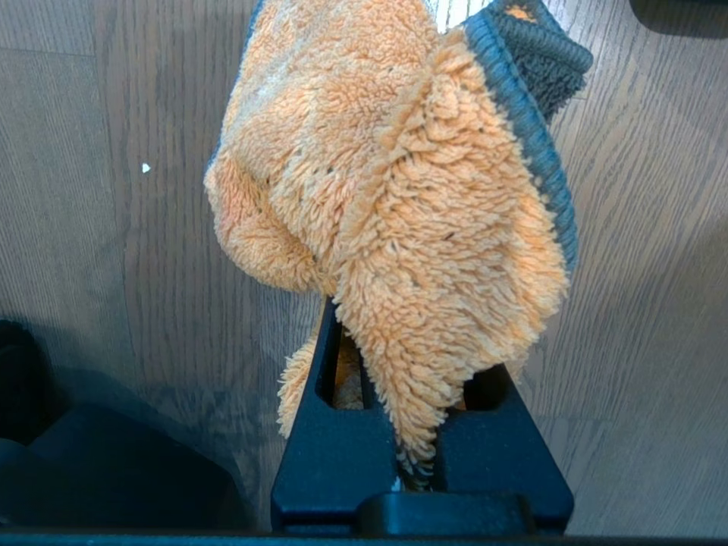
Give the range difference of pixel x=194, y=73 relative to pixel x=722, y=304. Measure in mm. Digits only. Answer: -74
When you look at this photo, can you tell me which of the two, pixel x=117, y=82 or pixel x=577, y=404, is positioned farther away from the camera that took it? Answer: pixel x=577, y=404
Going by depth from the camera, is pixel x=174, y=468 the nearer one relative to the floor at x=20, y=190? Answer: No
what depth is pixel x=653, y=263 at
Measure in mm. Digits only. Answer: 425
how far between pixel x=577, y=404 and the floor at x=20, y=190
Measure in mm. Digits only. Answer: 552
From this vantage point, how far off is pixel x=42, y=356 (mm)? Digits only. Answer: 478
